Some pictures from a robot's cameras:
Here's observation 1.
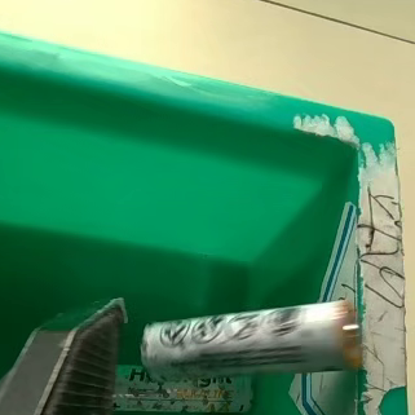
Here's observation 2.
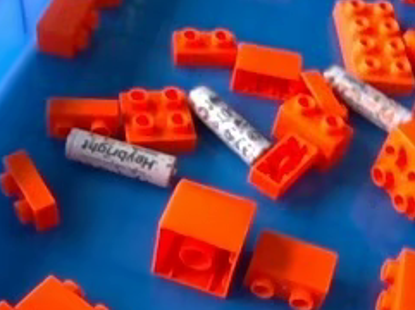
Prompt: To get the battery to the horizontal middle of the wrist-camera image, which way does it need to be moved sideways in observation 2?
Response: Right

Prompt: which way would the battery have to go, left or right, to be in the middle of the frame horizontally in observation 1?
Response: Left

